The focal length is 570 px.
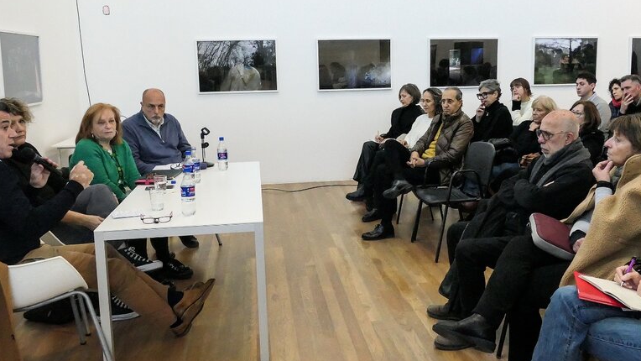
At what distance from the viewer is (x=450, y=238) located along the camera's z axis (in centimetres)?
360

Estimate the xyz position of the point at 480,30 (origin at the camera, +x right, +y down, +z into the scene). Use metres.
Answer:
(2.11, -1.98, 7.42)

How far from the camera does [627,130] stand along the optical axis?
2.54m

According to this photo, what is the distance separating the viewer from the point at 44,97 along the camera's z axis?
19.5ft

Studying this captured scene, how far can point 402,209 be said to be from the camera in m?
6.19

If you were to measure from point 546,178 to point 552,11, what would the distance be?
17.5 feet

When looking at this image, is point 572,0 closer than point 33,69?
No

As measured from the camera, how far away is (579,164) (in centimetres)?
295

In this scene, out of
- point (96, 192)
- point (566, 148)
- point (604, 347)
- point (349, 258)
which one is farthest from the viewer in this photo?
point (349, 258)

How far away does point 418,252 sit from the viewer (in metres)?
4.67

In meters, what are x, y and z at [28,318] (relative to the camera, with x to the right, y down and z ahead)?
(-1.77, 0.84, 3.58)

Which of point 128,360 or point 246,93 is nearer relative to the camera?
point 128,360

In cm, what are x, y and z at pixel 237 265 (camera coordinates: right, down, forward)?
(-65, 66, 451)

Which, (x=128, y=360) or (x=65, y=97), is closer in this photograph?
(x=128, y=360)

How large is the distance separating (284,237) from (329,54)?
2.99 meters

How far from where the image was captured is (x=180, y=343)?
3.25 meters

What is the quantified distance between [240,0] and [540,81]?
13.6 ft

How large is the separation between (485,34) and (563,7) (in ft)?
3.81

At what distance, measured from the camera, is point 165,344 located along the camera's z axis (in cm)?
324

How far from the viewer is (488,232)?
3257 millimetres

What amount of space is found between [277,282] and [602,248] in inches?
93.0

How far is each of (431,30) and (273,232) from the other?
12.0 feet

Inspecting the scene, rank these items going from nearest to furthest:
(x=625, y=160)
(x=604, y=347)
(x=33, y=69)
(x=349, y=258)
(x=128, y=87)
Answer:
(x=604, y=347) < (x=625, y=160) < (x=349, y=258) < (x=33, y=69) < (x=128, y=87)
